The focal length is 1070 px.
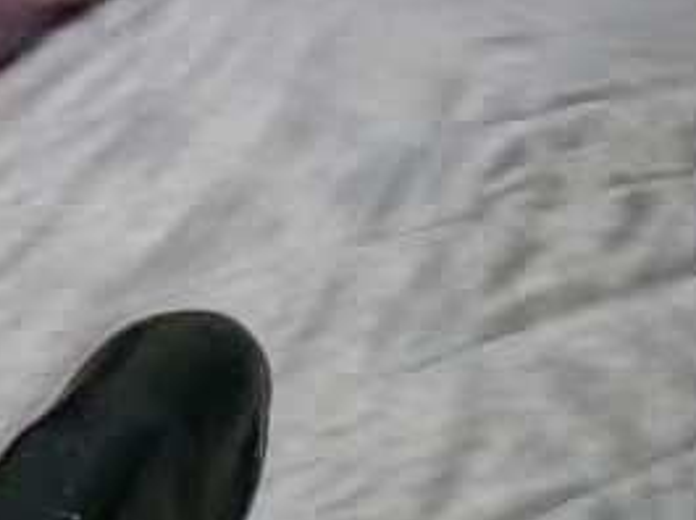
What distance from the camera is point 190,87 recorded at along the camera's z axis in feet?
2.252

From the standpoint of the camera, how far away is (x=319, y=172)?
60.8 cm

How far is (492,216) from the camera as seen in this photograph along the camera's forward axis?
22.66 inches

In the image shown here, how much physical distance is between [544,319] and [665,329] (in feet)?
0.193

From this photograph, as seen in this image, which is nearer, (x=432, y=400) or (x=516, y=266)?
(x=432, y=400)

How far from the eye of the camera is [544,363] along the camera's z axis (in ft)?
1.549

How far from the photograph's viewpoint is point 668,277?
0.533 m

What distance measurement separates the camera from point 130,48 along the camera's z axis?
72.9 centimetres

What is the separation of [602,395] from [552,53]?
378 millimetres

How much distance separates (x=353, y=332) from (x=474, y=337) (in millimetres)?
55

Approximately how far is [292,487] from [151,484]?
340 mm

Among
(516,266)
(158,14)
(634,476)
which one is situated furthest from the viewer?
(158,14)

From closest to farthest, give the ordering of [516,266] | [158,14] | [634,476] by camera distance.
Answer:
[634,476] < [516,266] < [158,14]

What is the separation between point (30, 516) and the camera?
0.067 meters

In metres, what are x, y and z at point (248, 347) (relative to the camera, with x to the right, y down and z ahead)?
(-0.009, 0.008, 0.099)

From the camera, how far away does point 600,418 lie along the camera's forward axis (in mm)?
442

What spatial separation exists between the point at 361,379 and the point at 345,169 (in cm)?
18.2

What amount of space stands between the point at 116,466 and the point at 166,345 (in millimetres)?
21

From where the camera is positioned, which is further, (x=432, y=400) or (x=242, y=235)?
(x=242, y=235)

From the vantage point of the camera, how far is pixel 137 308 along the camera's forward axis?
1.636 feet

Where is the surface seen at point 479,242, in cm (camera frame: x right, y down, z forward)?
(6.8, -0.8, 55.2)

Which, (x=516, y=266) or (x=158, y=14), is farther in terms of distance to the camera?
(x=158, y=14)

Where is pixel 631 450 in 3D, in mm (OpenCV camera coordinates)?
(116, 79, 425)
